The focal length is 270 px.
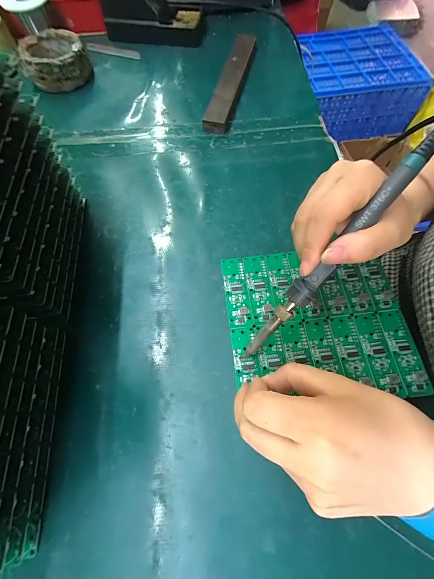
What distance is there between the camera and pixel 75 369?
0.233m

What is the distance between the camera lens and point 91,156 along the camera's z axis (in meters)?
0.325

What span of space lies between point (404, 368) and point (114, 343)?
24.3cm

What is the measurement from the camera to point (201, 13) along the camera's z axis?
42.2cm

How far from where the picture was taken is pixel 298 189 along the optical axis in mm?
299

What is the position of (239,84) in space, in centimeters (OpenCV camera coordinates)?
(3.1, -28.9, 36.3)

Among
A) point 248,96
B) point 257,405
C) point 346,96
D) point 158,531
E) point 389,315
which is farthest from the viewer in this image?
point 346,96

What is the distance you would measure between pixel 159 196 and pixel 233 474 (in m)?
0.274

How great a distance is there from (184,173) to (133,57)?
0.263 meters

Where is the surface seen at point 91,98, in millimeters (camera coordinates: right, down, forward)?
(-177, -269, 367)

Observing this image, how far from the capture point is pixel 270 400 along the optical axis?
14.9 centimetres

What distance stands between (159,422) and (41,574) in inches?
4.34

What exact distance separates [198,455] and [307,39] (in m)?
1.369

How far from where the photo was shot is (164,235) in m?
0.283

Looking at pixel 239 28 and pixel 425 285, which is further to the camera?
pixel 239 28

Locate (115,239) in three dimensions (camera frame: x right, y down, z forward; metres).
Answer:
(-0.108, -0.054, 0.283)

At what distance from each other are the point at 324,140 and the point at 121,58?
0.345 metres

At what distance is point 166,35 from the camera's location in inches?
15.89

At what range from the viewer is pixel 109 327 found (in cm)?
24.5

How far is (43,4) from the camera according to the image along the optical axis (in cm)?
35.5

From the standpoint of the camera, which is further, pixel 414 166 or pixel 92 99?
pixel 92 99

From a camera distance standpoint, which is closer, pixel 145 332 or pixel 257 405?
pixel 257 405

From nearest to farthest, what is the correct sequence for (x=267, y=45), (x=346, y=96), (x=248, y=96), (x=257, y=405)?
(x=257, y=405) < (x=248, y=96) < (x=267, y=45) < (x=346, y=96)
